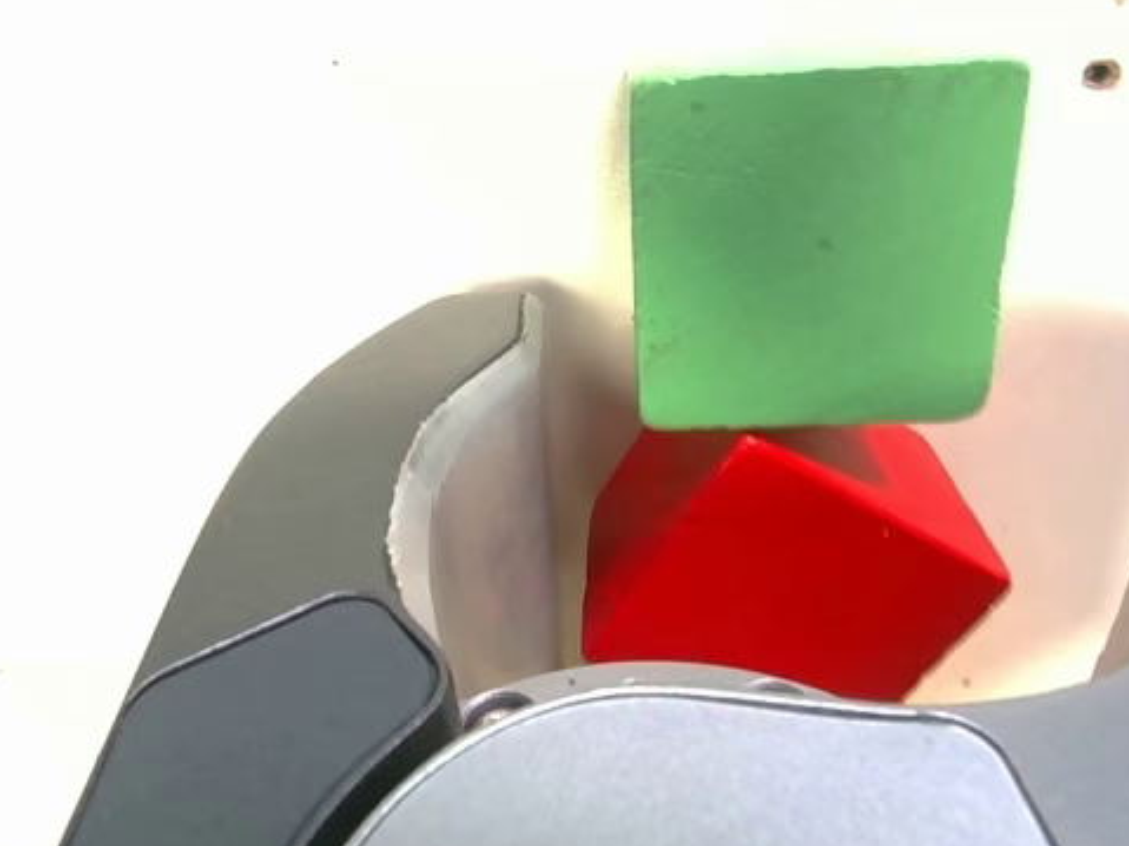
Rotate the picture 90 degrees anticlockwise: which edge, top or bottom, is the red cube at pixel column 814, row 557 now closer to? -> Top
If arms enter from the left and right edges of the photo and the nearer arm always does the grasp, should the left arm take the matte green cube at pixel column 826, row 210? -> No
